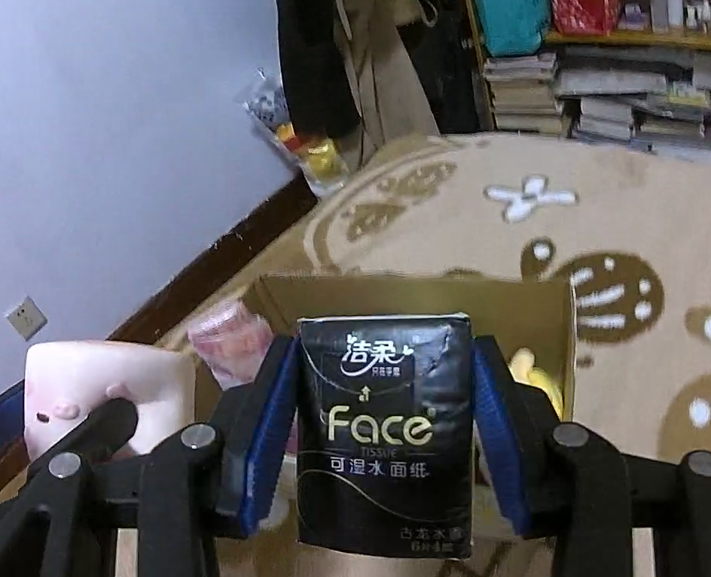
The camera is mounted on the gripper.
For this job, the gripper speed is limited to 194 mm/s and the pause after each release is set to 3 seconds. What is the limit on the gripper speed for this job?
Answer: 194 mm/s
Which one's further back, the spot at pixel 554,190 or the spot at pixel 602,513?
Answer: spot at pixel 554,190
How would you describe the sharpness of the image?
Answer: Somewhat soft and grainy
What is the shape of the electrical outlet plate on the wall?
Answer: Approximately square
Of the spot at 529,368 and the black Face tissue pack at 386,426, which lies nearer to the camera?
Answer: black Face tissue pack
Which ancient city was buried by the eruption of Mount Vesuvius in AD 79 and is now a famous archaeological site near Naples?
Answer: The city was Pompeii.
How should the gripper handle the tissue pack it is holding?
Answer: It should grip the pack gently but securely by its sides so that the soft contents are not crushed.
